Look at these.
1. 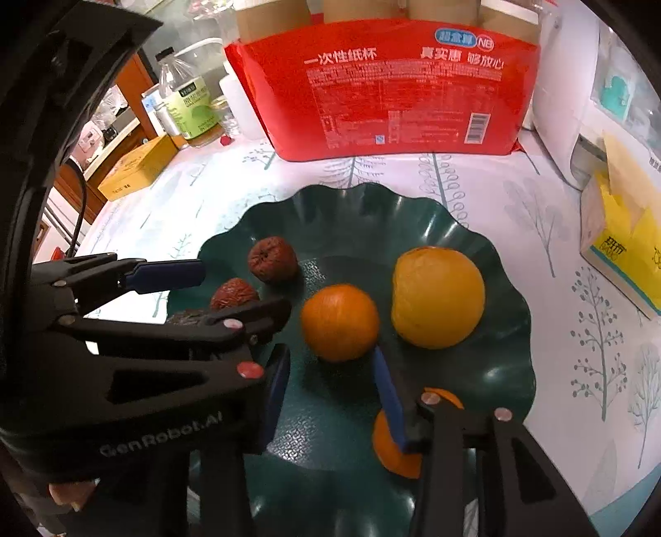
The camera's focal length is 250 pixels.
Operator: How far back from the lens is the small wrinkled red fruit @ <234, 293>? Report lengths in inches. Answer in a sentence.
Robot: Seen from the camera, the small wrinkled red fruit @ <234, 293> lies at a depth of 5.7 inches.
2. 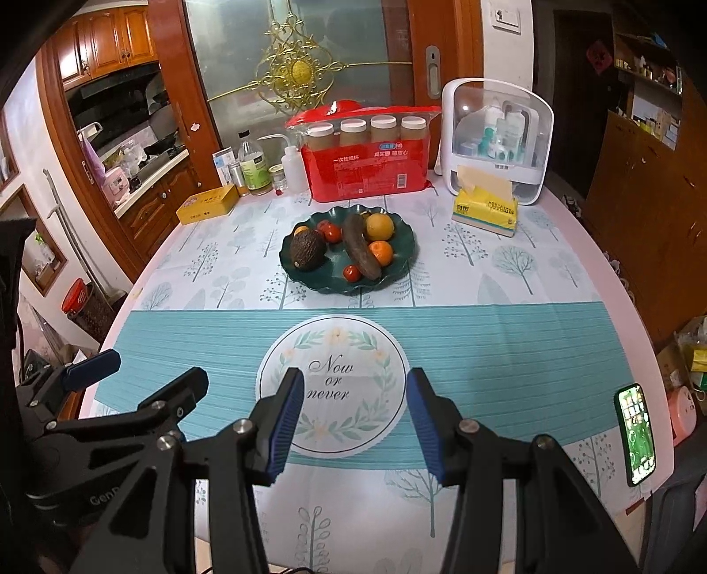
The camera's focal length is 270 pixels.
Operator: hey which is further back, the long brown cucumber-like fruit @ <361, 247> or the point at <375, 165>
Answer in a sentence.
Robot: Between the long brown cucumber-like fruit @ <361, 247> and the point at <375, 165>, the greater distance from the camera belongs to the point at <375, 165>.
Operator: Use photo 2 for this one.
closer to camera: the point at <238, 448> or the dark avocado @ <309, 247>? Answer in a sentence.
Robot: Comparing the point at <238, 448> with the dark avocado @ <309, 247>, the nearer to the camera is the point at <238, 448>.
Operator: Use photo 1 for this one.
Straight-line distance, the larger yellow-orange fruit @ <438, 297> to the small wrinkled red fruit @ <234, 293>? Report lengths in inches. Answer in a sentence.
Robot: In the real scene, the larger yellow-orange fruit @ <438, 297> and the small wrinkled red fruit @ <234, 293> are separated by 4.5 inches, point to point.
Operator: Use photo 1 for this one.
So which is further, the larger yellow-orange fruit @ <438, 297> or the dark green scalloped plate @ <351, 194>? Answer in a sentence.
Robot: Given the larger yellow-orange fruit @ <438, 297> and the dark green scalloped plate @ <351, 194>, the farther one from the lens is the dark green scalloped plate.
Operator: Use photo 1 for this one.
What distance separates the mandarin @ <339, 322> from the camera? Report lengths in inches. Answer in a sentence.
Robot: The distance from the camera to the mandarin @ <339, 322> is 4.4 inches.
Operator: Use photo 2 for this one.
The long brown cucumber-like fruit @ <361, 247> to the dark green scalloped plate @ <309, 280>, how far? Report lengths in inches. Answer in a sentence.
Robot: Measured point to point, the long brown cucumber-like fruit @ <361, 247> and the dark green scalloped plate @ <309, 280> are 4.0 inches apart.
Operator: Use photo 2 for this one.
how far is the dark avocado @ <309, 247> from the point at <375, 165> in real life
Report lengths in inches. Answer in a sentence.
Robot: The distance separating the point at <375, 165> and the dark avocado @ <309, 247> is roughly 10.6 inches.
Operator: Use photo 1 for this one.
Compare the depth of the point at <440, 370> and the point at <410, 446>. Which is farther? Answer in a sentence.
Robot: Out of the point at <440, 370> and the point at <410, 446>, the one further from the camera is the point at <440, 370>.
